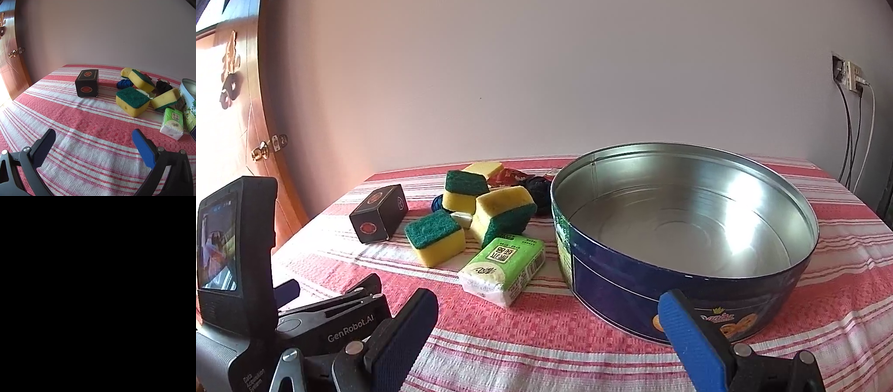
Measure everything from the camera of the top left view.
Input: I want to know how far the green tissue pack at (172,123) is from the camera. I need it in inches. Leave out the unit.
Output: 5.0
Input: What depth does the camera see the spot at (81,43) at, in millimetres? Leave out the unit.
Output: 413
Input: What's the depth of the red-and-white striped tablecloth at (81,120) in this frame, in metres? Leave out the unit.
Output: 0.181
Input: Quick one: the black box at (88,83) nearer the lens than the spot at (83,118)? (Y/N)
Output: N
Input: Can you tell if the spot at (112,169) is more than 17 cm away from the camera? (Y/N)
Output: N
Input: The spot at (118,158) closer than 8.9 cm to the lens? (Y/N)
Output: N
